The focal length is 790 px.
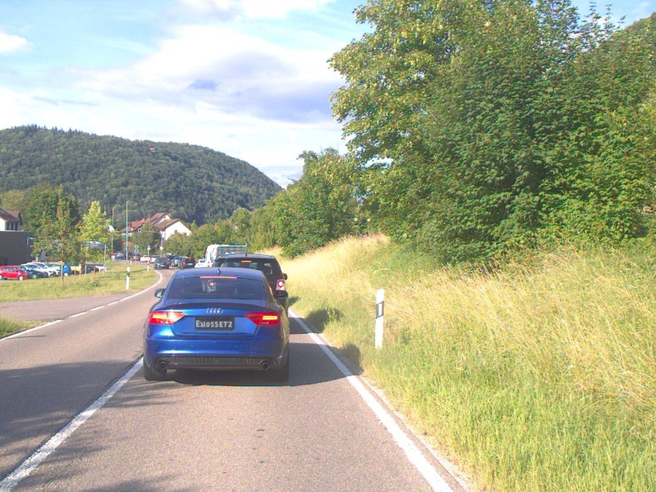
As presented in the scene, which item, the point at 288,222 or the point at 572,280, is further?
the point at 288,222

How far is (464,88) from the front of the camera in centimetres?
2104

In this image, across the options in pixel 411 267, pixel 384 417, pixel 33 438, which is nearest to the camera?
pixel 33 438

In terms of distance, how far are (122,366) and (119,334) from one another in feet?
15.3

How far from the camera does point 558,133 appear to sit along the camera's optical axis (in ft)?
65.6

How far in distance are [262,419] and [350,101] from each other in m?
20.6

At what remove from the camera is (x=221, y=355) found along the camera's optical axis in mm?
8904

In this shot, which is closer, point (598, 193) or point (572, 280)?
point (572, 280)

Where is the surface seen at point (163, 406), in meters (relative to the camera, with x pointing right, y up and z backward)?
(-1.72, -1.60, -8.15)

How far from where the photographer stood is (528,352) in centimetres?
993

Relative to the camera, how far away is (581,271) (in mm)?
13623

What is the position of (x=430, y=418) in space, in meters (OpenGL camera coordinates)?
(0.95, -1.53, -7.38)

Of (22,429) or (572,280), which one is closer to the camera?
(22,429)

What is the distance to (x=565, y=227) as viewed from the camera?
19329mm

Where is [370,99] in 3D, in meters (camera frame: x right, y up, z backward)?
(1.43, 4.75, -27.05)

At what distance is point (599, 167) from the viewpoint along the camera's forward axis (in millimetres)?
19220

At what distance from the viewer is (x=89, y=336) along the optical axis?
15105 mm

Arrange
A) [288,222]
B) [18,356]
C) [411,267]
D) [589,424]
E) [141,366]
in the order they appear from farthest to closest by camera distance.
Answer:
[288,222] > [411,267] > [18,356] > [141,366] > [589,424]

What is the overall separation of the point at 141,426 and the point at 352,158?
24.5 m

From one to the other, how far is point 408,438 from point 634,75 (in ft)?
50.4

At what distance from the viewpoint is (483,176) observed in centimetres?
2036

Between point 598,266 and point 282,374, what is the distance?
6.86 m

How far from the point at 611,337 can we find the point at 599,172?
10258 millimetres
